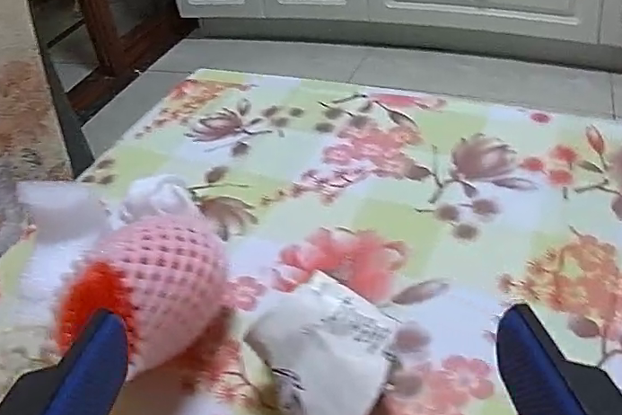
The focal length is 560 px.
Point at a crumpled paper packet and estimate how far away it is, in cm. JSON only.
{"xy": [329, 367], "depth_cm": 22.7}
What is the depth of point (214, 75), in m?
0.543
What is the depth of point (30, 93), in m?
0.659
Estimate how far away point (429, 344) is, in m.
0.274
